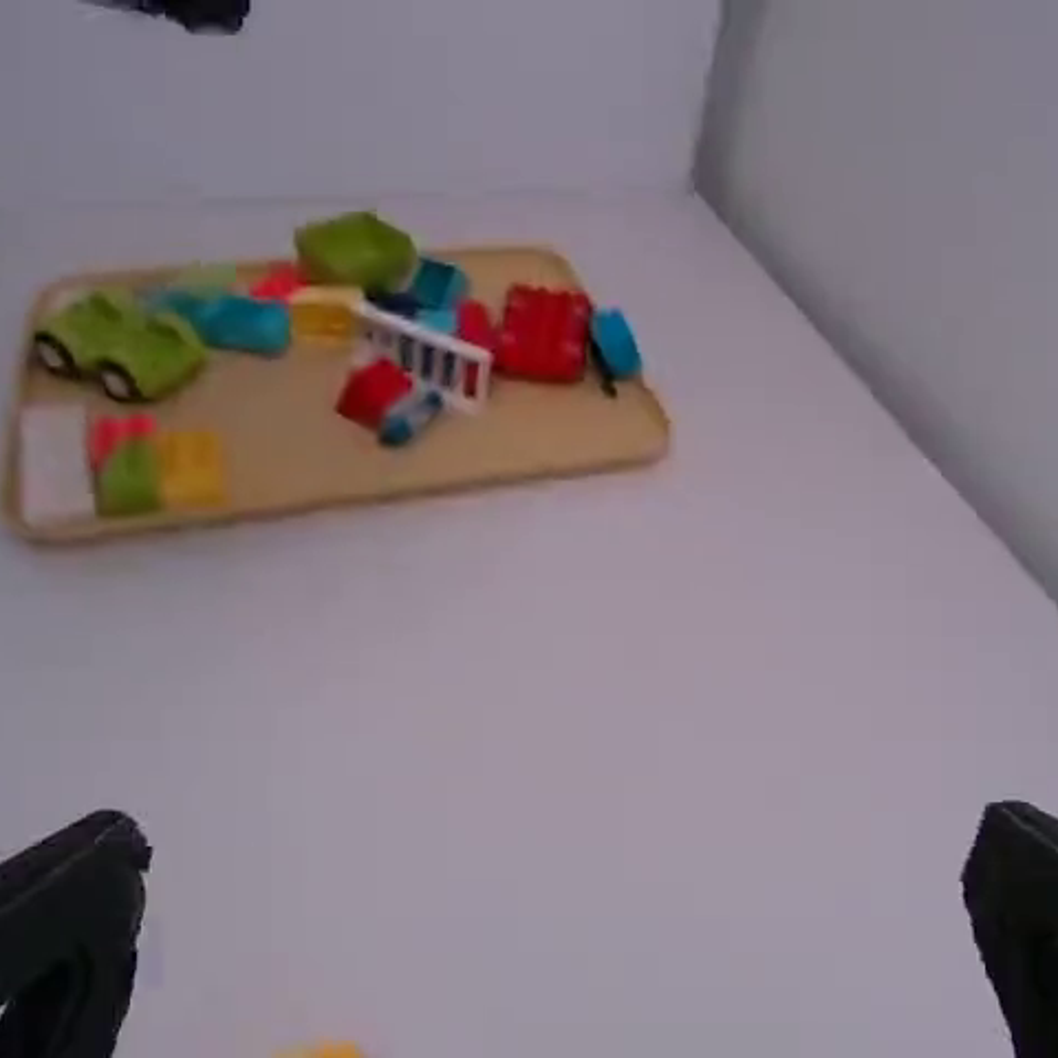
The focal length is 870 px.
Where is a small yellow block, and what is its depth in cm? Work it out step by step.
Position in the image: (188, 452)
Opposite edges: (159, 469), (223, 469)
Span in pixels = 223 - 159 = 64 px
Actual span: about 3.3 cm
Distance from the camera = focal length * actual span / span in pixels = 870 * 3.3 / 64 = 44.9 cm
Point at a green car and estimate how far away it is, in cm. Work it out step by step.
Position in the image: (144, 353)
Opposite edges: (51, 317), (192, 375)
Span in pixels = sqrt((192 - 51)^2 + (375 - 317)^2) = 152 px
Actual span: about 9.0 cm
Distance from the camera = focal length * actual span / span in pixels = 870 * 9.0 / 152 = 51.5 cm
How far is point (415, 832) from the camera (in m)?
0.35
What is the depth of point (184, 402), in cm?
52.8
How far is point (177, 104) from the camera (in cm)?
67.5
